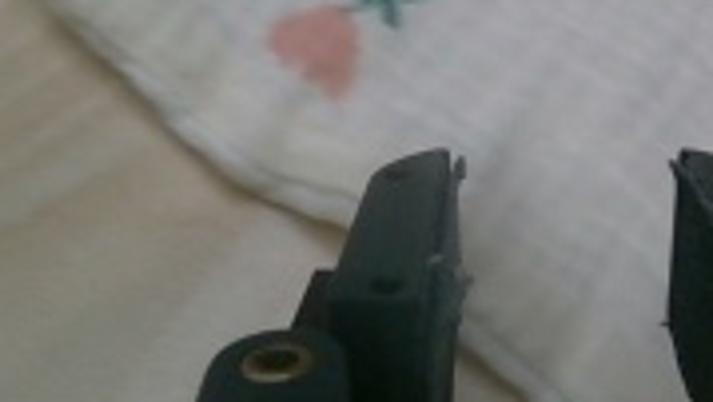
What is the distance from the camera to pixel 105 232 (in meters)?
0.131

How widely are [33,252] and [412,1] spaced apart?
73mm

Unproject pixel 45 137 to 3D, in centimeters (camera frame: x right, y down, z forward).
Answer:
(-4.6, -1.0, 13.7)

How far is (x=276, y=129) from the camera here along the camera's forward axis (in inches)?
5.51

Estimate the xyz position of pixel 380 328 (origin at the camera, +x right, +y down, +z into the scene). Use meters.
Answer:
(0.002, 0.010, 0.072)

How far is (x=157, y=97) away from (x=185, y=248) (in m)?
0.026

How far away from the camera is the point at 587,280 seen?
0.132 meters

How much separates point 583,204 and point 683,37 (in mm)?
42

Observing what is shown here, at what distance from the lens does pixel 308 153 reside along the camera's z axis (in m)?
0.139

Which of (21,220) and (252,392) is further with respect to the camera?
(21,220)

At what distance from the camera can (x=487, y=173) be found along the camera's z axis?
0.457 ft

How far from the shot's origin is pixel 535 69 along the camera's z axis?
0.148 meters

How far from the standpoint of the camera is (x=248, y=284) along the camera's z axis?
0.424 ft

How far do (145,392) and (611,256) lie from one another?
2.82 inches

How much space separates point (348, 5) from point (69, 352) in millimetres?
71

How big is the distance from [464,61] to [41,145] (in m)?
0.068

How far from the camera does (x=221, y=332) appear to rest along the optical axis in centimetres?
12.6

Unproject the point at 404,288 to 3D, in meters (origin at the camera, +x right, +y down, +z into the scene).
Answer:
(0.004, 0.007, 0.073)

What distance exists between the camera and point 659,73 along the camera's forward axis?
5.89 inches

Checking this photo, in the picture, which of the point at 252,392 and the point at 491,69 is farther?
the point at 491,69

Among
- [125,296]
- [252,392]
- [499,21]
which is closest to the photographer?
[252,392]

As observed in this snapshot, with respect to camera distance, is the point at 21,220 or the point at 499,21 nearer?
the point at 21,220

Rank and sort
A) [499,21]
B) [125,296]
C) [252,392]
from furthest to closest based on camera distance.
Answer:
[499,21], [125,296], [252,392]
